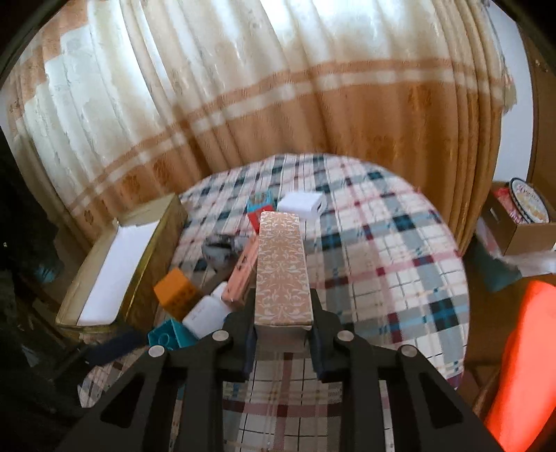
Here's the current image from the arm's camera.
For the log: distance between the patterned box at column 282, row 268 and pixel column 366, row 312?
89 mm
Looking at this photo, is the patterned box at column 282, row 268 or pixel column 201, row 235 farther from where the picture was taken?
Pixel column 201, row 235
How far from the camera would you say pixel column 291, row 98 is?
373 mm
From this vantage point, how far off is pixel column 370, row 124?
476 mm
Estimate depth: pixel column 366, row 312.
149 mm
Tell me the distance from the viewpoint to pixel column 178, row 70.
360 mm
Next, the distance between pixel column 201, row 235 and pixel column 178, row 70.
434 mm
